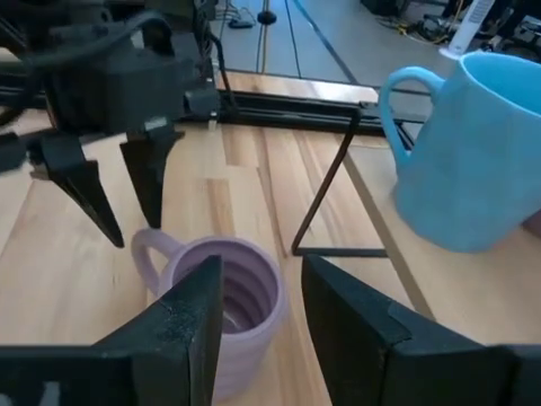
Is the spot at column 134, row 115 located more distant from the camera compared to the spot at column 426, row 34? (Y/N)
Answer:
N
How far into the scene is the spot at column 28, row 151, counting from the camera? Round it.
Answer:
It's roughly 20 cm from the lens.
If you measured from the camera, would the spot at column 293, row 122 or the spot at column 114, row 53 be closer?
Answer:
The spot at column 114, row 53 is in front.
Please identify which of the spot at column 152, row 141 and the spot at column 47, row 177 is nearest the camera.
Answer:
The spot at column 47, row 177 is the nearer one.
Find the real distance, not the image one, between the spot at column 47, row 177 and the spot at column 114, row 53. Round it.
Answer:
Close to 9 cm.
